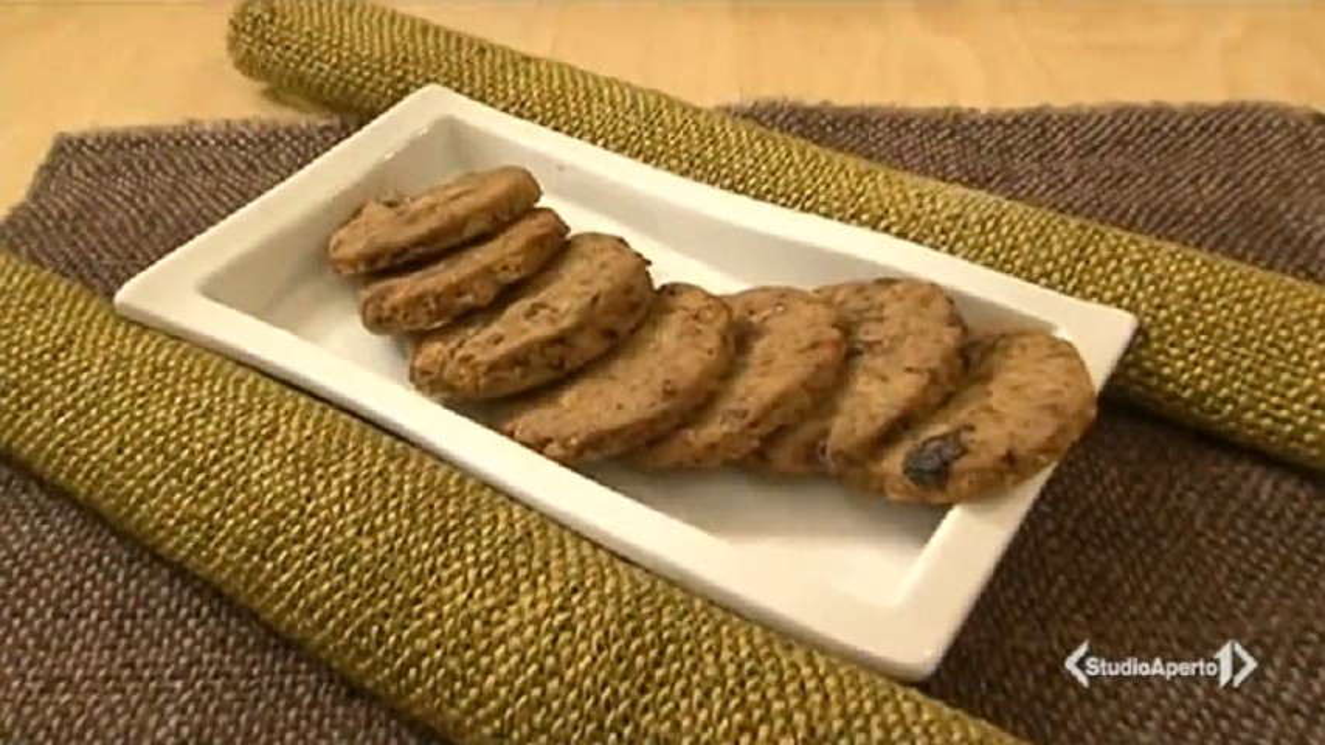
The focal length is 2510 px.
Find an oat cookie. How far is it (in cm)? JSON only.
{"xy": [989, 426], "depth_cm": 68.0}
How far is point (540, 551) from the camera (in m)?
0.67
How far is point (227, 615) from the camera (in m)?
0.70
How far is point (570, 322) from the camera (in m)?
0.72
